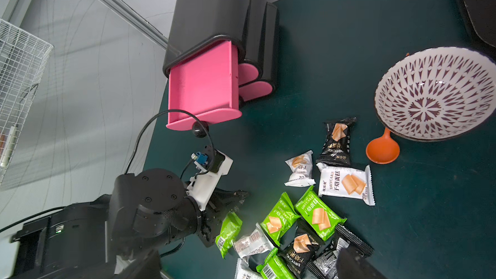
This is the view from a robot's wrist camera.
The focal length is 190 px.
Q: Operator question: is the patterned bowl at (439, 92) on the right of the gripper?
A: Yes
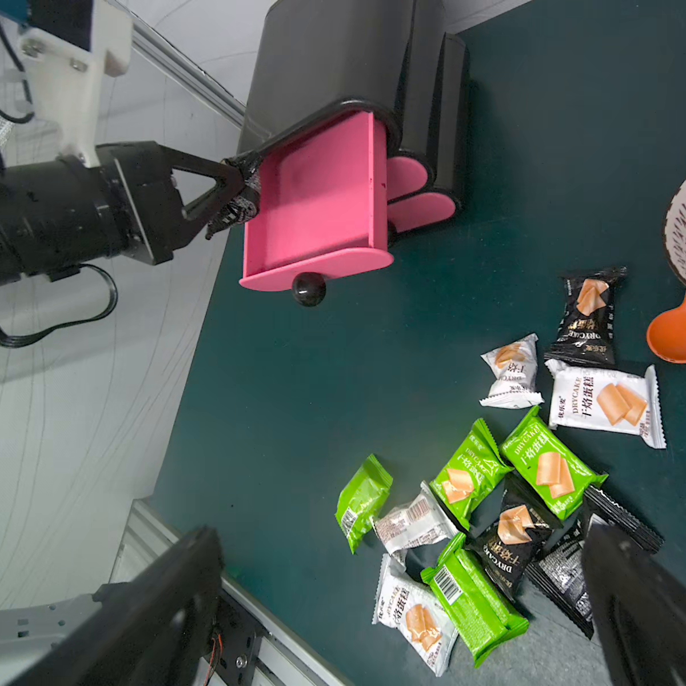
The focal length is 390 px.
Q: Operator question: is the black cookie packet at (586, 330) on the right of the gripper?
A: Yes
